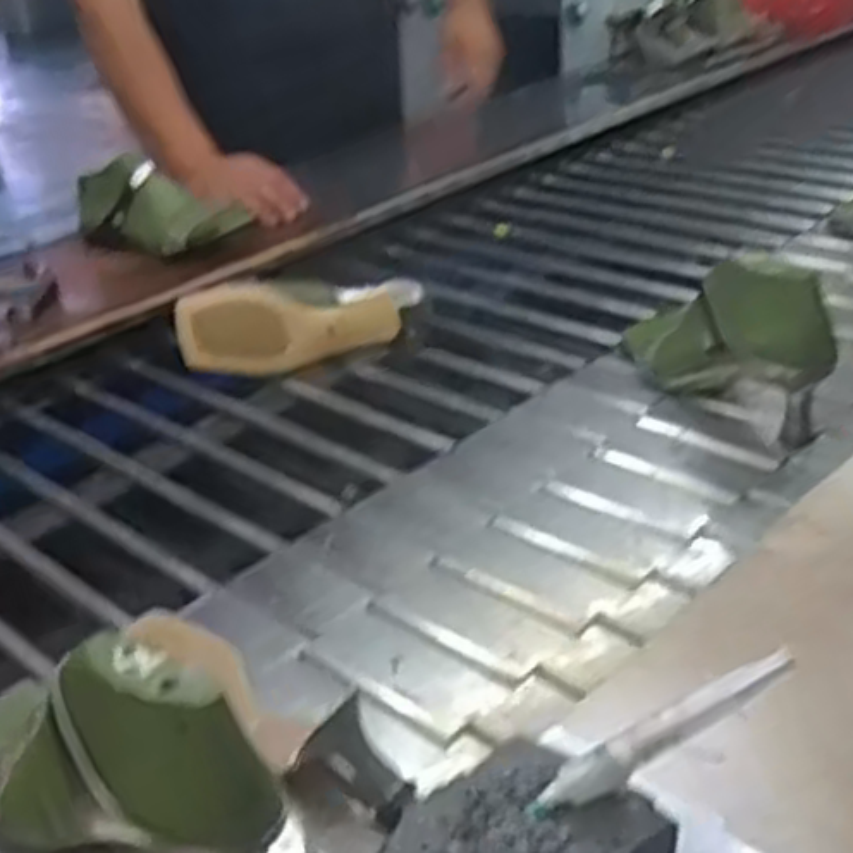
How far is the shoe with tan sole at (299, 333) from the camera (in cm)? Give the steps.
Edge pixels: (174, 307), (417, 305)
Actual size across the view ~ 23.4 cm
Size in the image = sqrt((417 - 174)**2 + (307 - 305)**2) = 243 px
Focal length ~ 1190 px
Distance = focal length * actual size / size in the image = 1190 * 23.4 / 243 = 114.6 cm
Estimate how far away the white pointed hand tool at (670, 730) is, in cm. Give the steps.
Edge pixels: (526, 811), (793, 664)
Actual size across the view ~ 13.0 cm
Size in the image = sqrt((793 - 526)**2 + (811 - 664)**2) = 305 px
Distance = focal length * actual size / size in the image = 1190 * 13.0 / 305 = 50.7 cm
